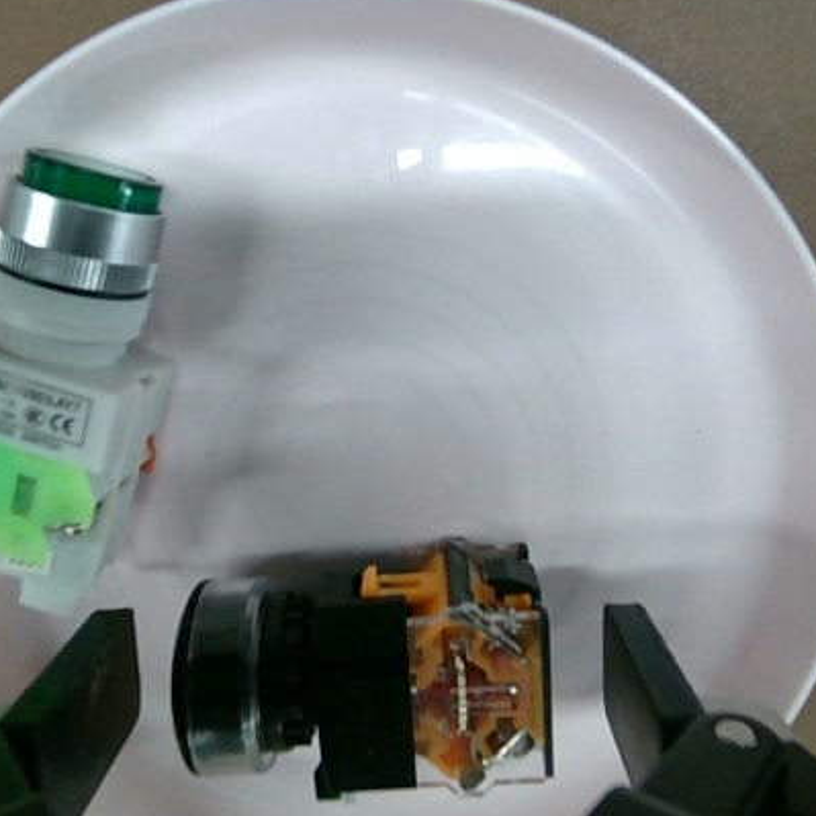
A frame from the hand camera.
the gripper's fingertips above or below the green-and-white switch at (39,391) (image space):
below
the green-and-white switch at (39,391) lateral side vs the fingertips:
left
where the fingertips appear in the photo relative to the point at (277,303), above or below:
below
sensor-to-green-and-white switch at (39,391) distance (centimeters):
13.1
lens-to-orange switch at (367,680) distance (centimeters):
14.0
